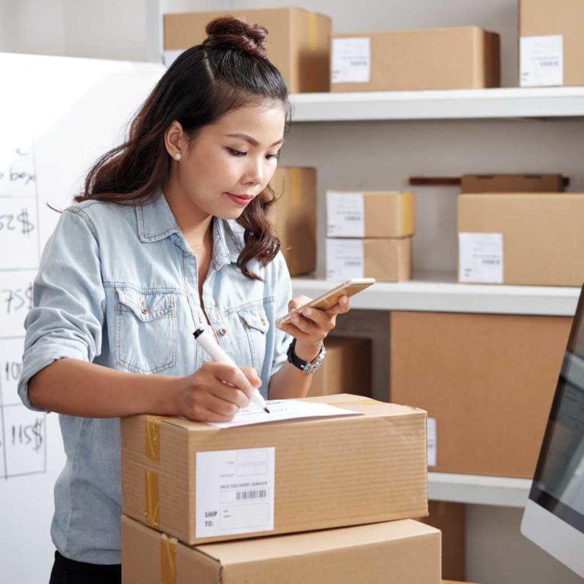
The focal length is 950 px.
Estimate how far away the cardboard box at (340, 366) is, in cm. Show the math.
Endpoints: (309, 390), (371, 390)
Real size ≈ 16.2 cm
Apparent size = 371 − 309 = 62 px
Distance from the camera = focal length × real size ÷ apparent size = 950 × 16.2 ÷ 62 = 248.2 cm
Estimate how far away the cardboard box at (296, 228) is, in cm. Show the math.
Endpoints: (293, 166), (292, 277)
Real size ≈ 28.1 cm
Apparent size = √((293 − 292)² + (277 − 166)²) = 111 px
Distance from the camera = focal length × real size ÷ apparent size = 950 × 28.1 ÷ 111 = 240.5 cm
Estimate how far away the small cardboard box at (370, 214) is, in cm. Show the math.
Endpoints: (326, 214), (415, 215)
Real size ≈ 21.1 cm
Apparent size = √((415 − 326)² + (215 − 214)²) = 89 px
Distance from the camera = focal length × real size ÷ apparent size = 950 × 21.1 ÷ 89 = 225.2 cm
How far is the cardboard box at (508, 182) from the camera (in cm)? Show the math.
Endpoints: (460, 184), (568, 183)
Real size ≈ 27.9 cm
Apparent size = √((568 − 460)² + (184 − 183)²) = 108 px
Distance from the camera = focal length × real size ÷ apparent size = 950 × 27.9 ÷ 108 = 245.4 cm
